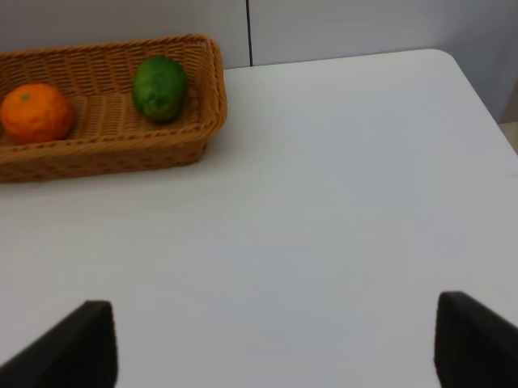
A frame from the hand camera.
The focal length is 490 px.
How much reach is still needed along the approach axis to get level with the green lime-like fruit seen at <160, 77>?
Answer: 15.7in
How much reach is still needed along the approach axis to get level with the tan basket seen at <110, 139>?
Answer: 13.2in
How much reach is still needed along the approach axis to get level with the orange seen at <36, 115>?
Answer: 14.8in
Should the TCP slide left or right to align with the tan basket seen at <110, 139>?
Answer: left
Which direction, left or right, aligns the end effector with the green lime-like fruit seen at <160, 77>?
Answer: left
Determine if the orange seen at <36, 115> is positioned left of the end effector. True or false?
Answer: true
